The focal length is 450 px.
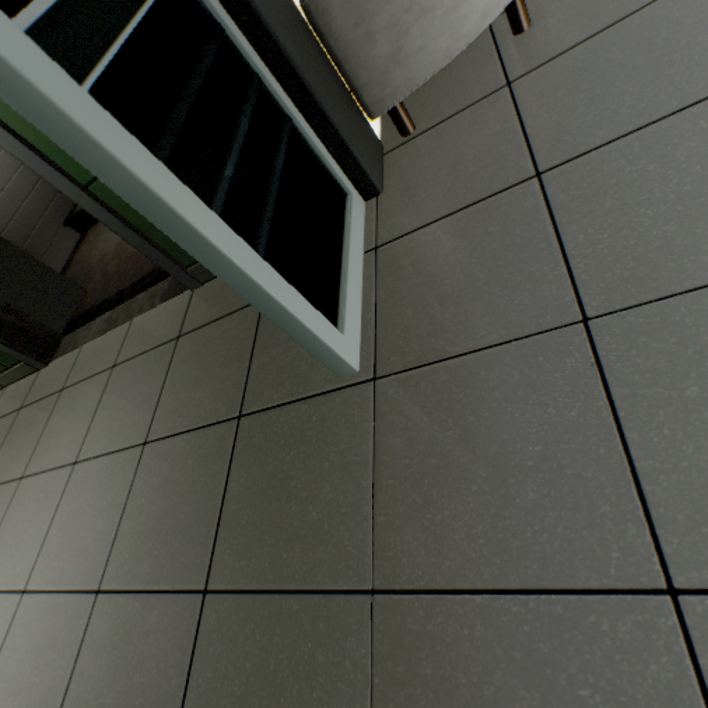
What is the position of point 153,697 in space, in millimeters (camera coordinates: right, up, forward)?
(-491, -836, 1060)

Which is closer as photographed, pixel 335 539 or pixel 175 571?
pixel 335 539

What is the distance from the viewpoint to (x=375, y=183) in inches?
62.4

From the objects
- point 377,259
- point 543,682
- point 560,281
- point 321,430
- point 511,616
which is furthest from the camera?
point 377,259

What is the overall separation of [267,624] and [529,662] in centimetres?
55

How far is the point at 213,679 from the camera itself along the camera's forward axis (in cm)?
100

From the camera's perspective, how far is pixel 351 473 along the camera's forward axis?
1082 millimetres

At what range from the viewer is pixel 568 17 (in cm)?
153

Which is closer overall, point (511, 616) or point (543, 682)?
point (543, 682)

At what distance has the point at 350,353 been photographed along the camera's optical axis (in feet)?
4.01

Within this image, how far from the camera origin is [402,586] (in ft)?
2.91

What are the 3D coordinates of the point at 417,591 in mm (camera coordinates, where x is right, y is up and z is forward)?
(118, -451, 869)

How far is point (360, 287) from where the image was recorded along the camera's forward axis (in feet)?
4.59

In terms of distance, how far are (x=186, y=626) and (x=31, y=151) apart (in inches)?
63.9

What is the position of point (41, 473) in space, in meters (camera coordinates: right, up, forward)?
(-1.48, -0.56, 2.00)

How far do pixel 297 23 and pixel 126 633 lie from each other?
1.86 m

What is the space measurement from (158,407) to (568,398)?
4.75 feet

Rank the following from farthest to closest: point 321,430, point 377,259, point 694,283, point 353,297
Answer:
point 377,259, point 353,297, point 321,430, point 694,283

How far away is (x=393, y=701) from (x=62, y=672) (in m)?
1.10

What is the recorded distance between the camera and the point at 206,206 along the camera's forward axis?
87 centimetres

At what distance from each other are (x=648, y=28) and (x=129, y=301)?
2.49 m

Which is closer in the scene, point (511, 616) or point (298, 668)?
point (511, 616)

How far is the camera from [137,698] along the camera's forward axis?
108cm
